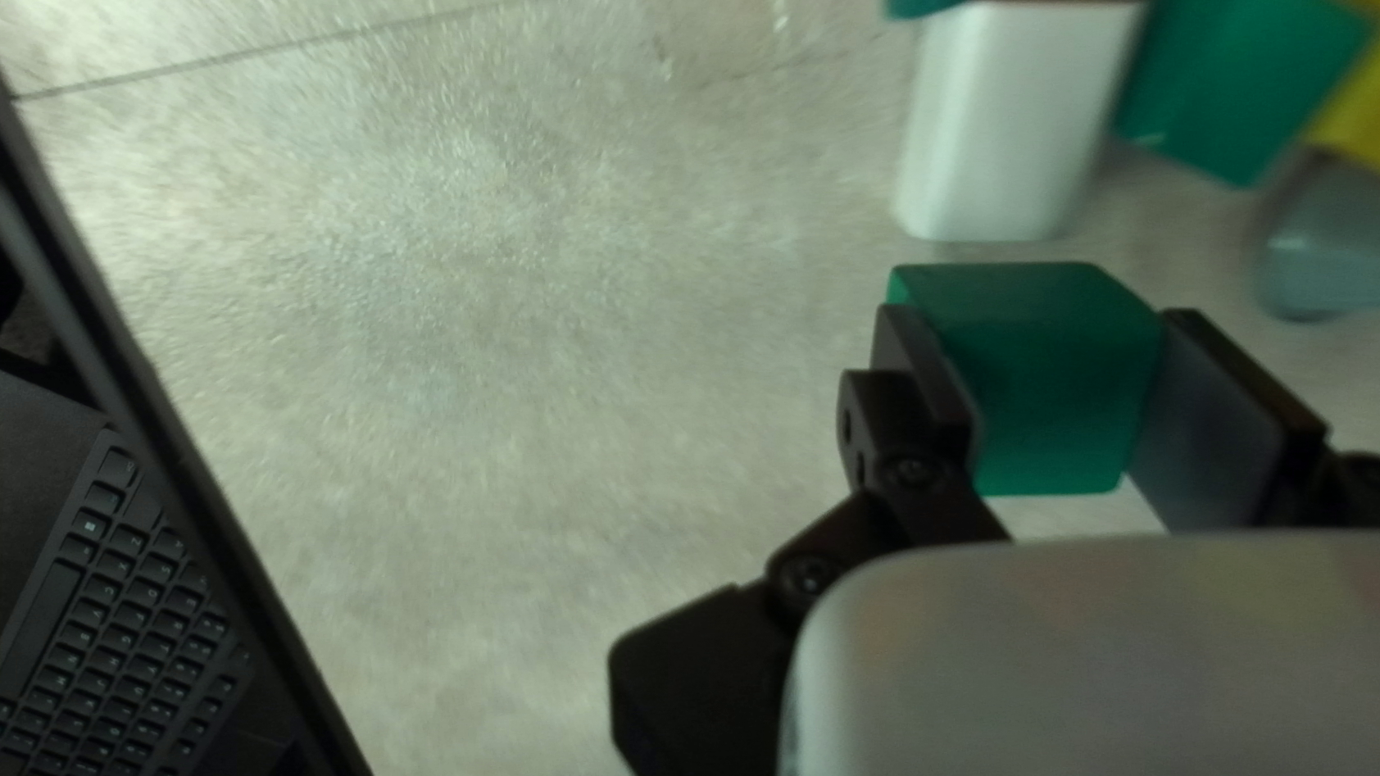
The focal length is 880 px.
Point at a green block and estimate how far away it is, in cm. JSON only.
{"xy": [1028, 364], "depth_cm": 14.9}
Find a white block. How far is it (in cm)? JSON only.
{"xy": [1013, 119], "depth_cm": 19.0}
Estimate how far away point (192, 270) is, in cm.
21.5
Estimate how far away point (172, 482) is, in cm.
24.4
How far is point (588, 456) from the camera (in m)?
0.254
